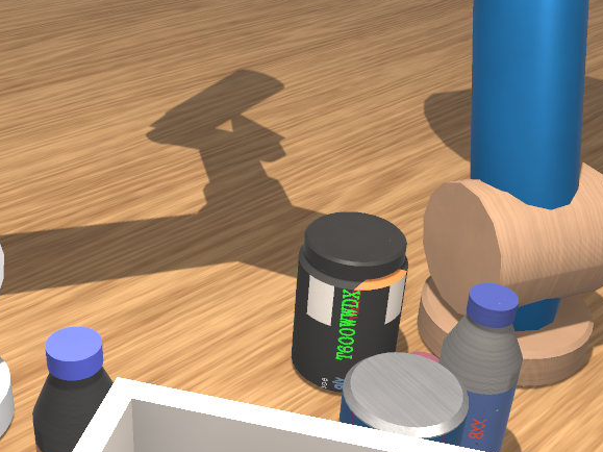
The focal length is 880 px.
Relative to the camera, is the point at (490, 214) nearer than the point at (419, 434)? no
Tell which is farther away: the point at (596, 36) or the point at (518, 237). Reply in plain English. Between the point at (596, 36) and the point at (518, 237), the one lying at greater depth is the point at (596, 36).
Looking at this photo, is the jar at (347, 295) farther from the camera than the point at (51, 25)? no
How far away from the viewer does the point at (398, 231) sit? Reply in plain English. The depth of the point at (398, 231) is 25.9 inches.
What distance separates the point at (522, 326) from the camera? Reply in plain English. From the lens, the point at (522, 326) is about 27.7 inches away.
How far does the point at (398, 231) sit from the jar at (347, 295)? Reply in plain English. The point at (398, 231) lies at a distance from the jar at (347, 295) of about 2.7 inches.
